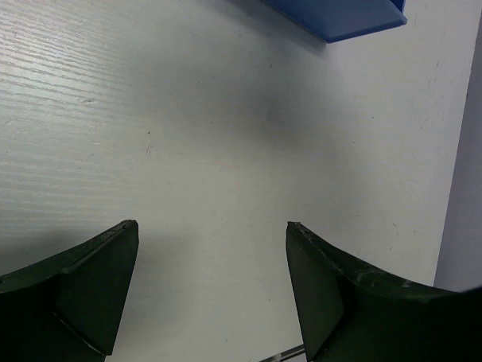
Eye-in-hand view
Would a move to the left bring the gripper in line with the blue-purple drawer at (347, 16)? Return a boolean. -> False
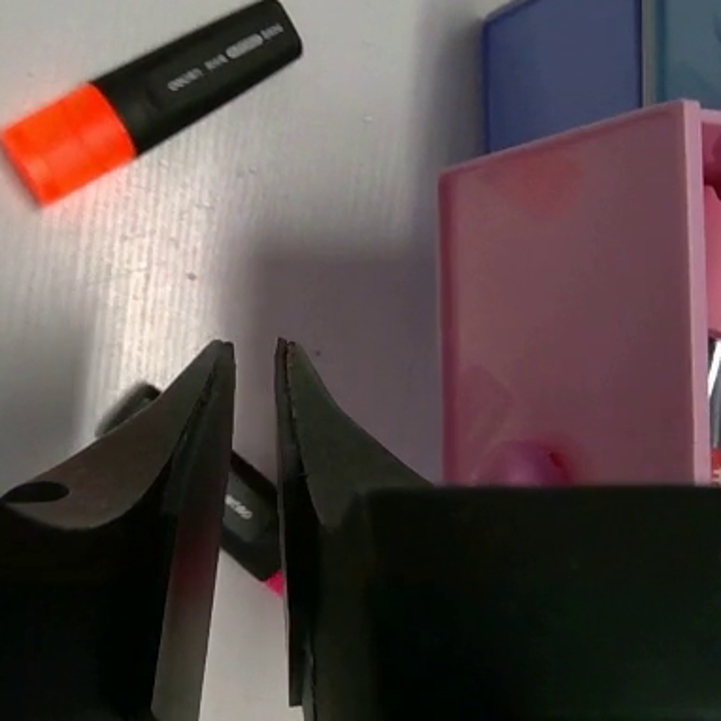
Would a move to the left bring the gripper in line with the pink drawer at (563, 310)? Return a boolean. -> False
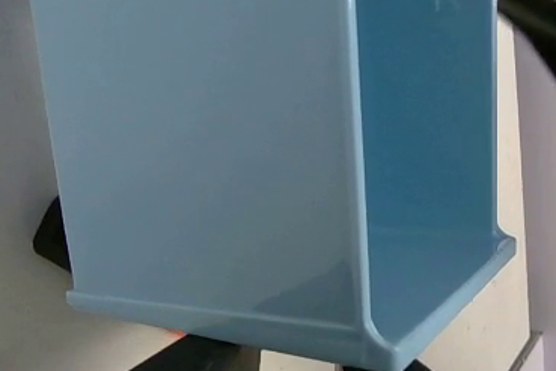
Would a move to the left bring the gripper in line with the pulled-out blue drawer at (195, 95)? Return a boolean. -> True
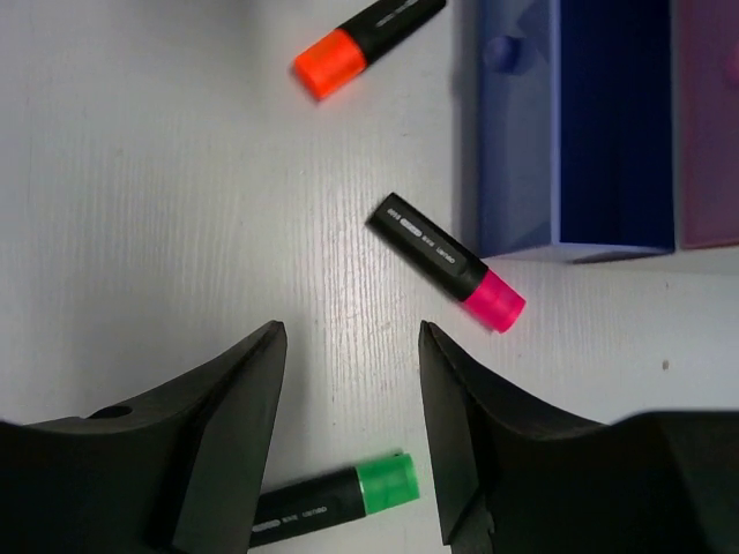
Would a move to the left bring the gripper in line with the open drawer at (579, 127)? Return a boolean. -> False
